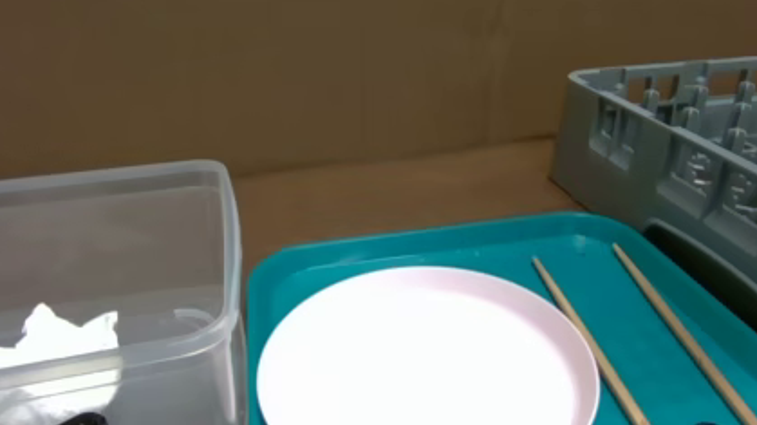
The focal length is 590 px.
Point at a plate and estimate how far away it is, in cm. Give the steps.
Position in the image: (427, 373)
Opposite edges: (264, 418), (592, 356)
Size in pixels = sqrt((592 - 264)^2 + (418 - 356)^2) = 334 px
Physical size: about 18.3 cm
Depth = focal length * physical size / size in pixels = 590 * 18.3 / 334 = 32.3 cm
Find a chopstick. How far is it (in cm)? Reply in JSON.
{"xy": [732, 398], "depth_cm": 32.2}
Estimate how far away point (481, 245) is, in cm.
47.3
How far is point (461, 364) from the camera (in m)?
0.349
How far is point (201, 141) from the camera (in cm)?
57.9
